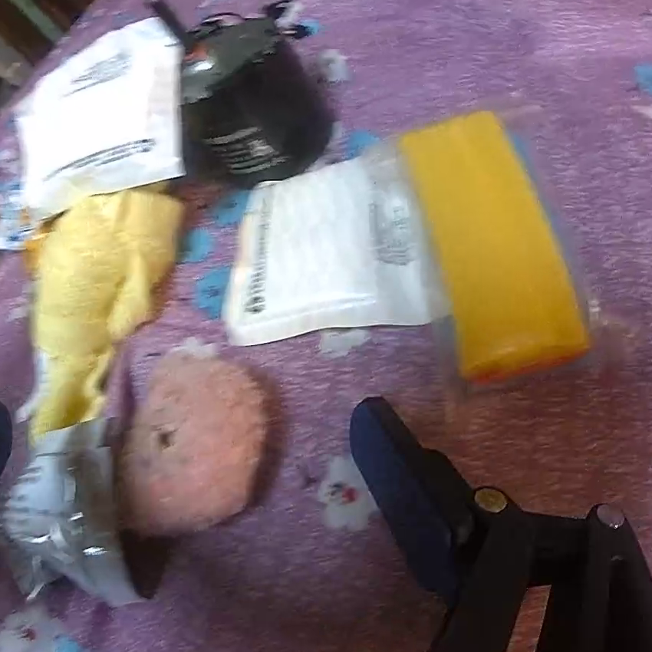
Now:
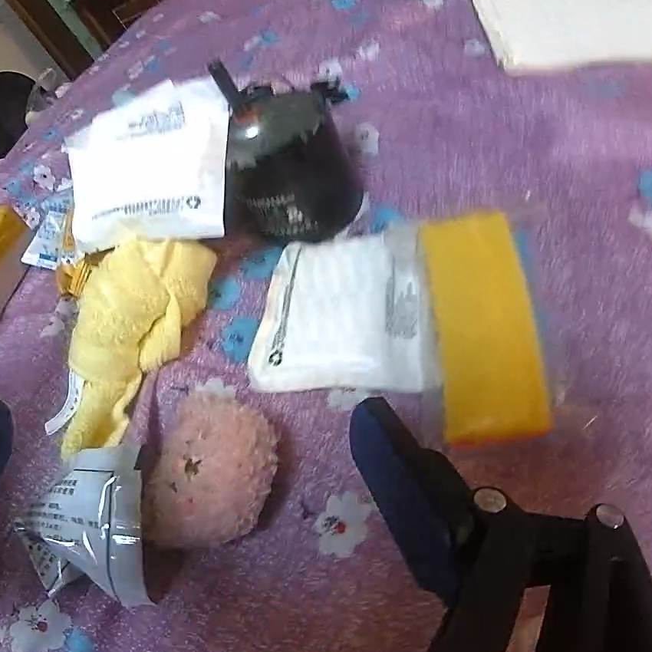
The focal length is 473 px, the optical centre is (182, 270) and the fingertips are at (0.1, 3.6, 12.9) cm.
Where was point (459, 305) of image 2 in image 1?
[457, 220]
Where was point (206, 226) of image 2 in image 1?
[161, 169]
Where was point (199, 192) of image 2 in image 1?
[149, 134]
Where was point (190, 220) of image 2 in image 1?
[143, 165]
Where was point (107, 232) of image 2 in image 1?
[57, 193]
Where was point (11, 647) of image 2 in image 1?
out of view
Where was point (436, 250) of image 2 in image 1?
[421, 161]
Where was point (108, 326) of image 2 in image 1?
[67, 294]
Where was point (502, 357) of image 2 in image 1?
[516, 273]
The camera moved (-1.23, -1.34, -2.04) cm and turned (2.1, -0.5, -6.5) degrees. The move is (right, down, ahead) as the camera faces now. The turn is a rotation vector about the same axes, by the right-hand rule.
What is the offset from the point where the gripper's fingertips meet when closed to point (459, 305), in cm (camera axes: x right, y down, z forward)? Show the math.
Match in image 1: (457, 220)
Lens distortion: too large to triangulate
Depth ≈ 13.0 cm
Right of the camera ≈ 8.7 cm
Down from the camera ≈ 1.1 cm
From the fingertips = (right, down, depth) − fingertips = (8.7, 1.1, 13.0) − (0.1, 3.6, 12.9) = (8.6, -2.5, 0.1) cm
Between the fingers? no
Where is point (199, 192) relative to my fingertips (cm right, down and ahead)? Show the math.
Match in image 1: (149, 134)
Lens distortion: too large to triangulate
Depth ≈ 19.3 cm
Right of the camera = (x − centre x) × depth ÷ focal length = (199 − 182) × 19.3 ÷ 473 = 0.7 cm
Down from the camera = (y − centre y) × depth ÷ focal length = (192 − 270) × 19.3 ÷ 473 = -3.2 cm
From the fingertips = (right, down, depth) − fingertips = (0.7, -3.2, 19.3) − (0.1, 3.6, 12.9) = (0.6, -6.8, 6.4) cm
Between the fingers? no
